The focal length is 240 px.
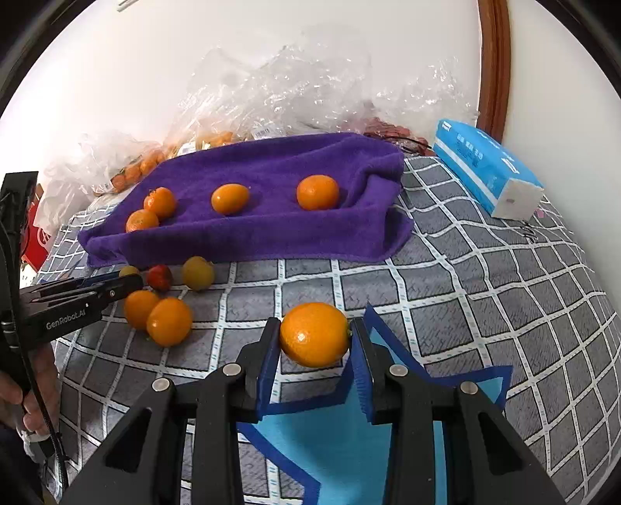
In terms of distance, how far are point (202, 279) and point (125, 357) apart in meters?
0.10

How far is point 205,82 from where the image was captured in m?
0.31

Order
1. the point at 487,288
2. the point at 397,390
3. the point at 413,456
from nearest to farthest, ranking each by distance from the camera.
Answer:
the point at 413,456 < the point at 397,390 < the point at 487,288

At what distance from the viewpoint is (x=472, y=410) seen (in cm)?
5.2

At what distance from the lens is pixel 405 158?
0.30 meters

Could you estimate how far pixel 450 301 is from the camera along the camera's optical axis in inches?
5.78

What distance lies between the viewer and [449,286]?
0.508 feet

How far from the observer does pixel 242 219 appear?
17.8 centimetres

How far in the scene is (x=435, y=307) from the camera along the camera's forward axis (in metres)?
0.15

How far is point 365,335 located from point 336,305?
0.194 feet

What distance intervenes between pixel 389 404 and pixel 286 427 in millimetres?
68

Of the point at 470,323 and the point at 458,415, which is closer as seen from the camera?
the point at 458,415

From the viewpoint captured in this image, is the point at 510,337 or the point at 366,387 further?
the point at 510,337

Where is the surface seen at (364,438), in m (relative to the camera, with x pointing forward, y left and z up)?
(0.097, -0.025, -0.089)

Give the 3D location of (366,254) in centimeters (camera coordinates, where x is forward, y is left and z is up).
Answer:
(18.1, -4.0, 0.7)

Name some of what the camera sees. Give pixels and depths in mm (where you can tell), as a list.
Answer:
- purple towel [271, 233]: 181 mm
- red box [37, 237]
- blue tissue pack [485, 171]: 200 mm

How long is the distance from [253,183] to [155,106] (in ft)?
1.31

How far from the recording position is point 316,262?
18.8 cm
